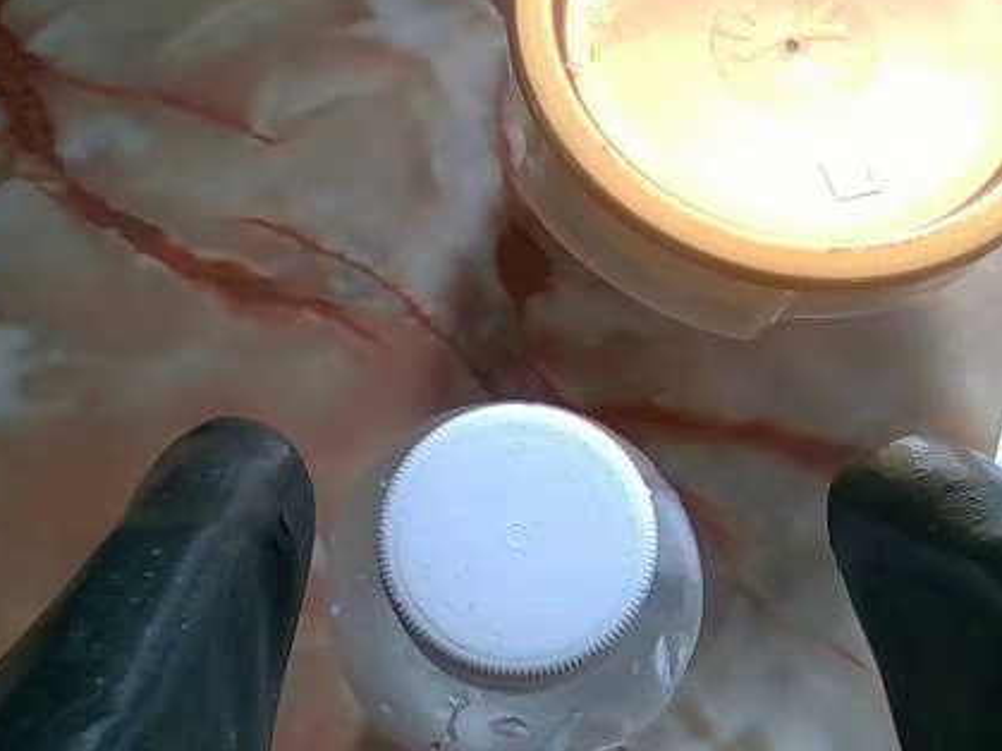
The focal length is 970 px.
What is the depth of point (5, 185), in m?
0.257
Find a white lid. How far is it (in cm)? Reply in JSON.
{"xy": [520, 515], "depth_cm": 9.8}
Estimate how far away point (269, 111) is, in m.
0.262
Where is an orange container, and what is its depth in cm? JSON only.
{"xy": [807, 87], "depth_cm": 20.6}
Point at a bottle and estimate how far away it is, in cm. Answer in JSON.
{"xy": [520, 575], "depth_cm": 9.7}
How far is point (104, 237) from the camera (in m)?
0.253
